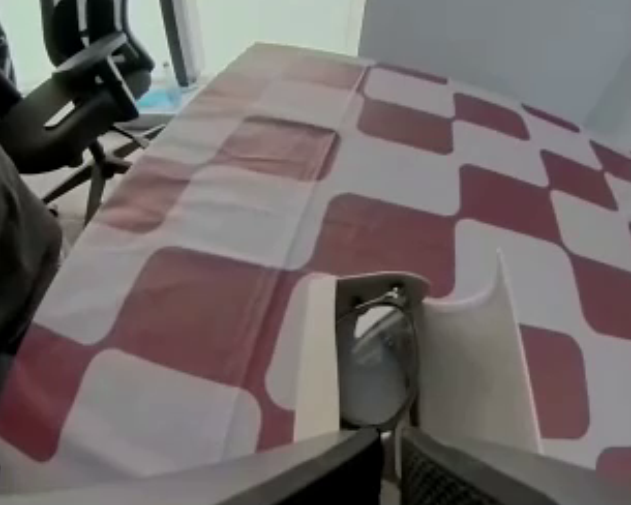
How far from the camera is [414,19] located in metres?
0.990

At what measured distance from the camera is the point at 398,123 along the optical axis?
0.859 ft

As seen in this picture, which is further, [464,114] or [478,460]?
[464,114]

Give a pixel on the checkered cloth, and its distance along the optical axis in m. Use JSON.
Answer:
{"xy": [236, 259], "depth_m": 0.180}

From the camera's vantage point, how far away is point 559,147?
0.866ft

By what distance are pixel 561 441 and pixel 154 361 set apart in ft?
0.705

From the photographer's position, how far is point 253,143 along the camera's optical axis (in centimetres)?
23.8

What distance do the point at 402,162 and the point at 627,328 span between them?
211mm

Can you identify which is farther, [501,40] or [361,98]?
[501,40]

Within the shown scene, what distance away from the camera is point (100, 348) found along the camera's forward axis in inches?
5.91

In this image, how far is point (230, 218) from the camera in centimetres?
19.7

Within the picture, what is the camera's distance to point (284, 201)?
0.672ft

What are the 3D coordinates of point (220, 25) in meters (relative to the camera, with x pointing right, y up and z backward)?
(-0.498, 1.085, -1.359)

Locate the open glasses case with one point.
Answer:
[466, 361]

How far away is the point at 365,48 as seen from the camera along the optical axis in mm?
1141

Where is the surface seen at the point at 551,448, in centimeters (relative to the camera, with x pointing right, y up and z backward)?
(11.7, -10.2, -11.4)

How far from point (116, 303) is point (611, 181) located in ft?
1.455

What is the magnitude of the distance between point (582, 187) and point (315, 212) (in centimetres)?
25.7

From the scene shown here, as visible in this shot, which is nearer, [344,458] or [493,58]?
[344,458]
